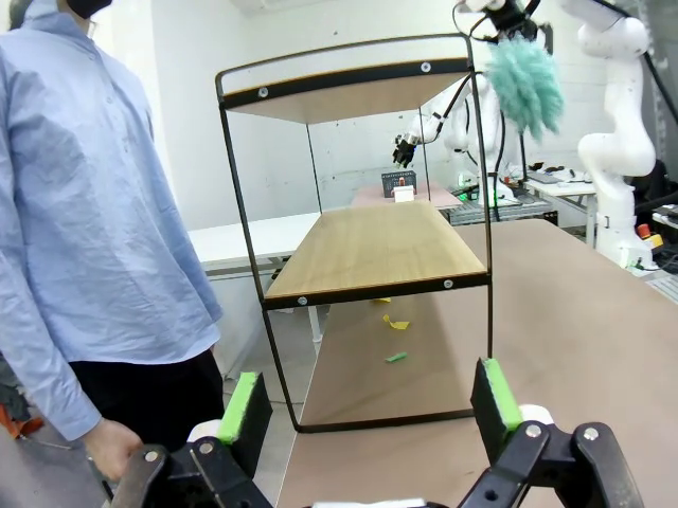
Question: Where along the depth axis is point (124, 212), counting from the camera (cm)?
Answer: 47.4cm.

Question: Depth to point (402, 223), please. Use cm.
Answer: 52.9cm.

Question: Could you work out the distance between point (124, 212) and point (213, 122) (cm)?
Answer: 209.6cm.

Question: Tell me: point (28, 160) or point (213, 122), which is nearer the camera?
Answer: Point (28, 160).

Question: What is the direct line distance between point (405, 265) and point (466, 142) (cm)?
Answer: 249.8cm.

